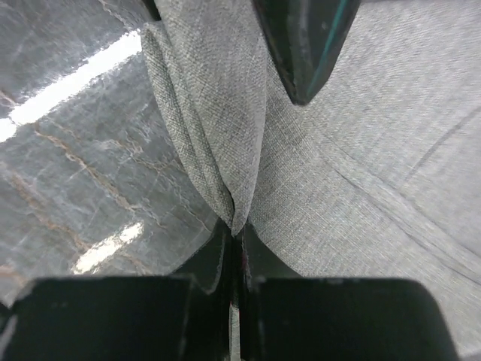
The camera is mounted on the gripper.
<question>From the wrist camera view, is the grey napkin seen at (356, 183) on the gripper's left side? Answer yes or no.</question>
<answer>no</answer>
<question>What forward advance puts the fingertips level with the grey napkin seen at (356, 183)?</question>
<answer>about 0.024 meters</answer>
